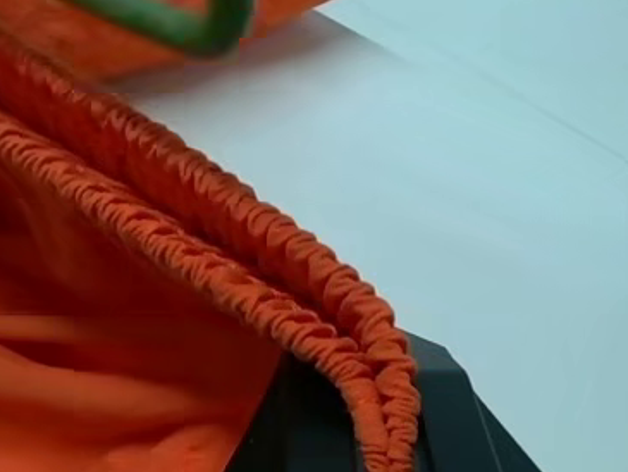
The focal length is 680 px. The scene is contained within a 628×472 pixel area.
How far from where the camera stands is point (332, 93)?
275 millimetres

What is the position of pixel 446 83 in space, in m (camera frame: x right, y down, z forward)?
(0.056, -0.064, 0.294)

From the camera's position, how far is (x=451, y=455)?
0.063 metres

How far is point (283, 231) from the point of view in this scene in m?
0.078

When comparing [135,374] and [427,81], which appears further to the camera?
[427,81]

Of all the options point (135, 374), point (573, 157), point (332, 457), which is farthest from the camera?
point (573, 157)

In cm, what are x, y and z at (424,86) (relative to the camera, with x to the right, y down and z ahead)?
(4.6, -6.2, 28.9)

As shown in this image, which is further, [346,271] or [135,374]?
[135,374]

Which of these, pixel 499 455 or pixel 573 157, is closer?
pixel 499 455

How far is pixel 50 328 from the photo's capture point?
0.125 meters

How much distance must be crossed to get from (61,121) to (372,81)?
0.208 metres

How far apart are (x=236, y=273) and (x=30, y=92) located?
41 mm

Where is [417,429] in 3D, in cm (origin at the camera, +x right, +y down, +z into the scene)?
(1.0, 1.9, 6.6)

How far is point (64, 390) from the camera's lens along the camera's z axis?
116 millimetres

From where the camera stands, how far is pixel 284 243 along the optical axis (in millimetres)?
77

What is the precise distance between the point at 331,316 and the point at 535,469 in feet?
0.085

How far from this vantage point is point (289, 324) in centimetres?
7.2

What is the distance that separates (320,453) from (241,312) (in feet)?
0.062

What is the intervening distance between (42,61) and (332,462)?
68 mm

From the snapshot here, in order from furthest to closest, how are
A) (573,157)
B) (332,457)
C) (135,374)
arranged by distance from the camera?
(573,157) → (135,374) → (332,457)

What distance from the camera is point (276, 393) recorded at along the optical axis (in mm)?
69

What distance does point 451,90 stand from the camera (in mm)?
291
